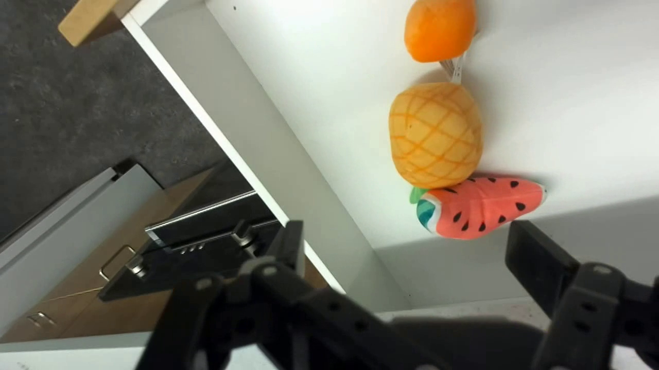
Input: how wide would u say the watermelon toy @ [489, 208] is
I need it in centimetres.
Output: Approximately 5.5 centimeters
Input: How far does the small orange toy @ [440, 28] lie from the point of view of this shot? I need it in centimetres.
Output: Approximately 26.9 centimeters
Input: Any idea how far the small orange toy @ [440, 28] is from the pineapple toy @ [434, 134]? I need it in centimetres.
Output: Approximately 7.6 centimeters
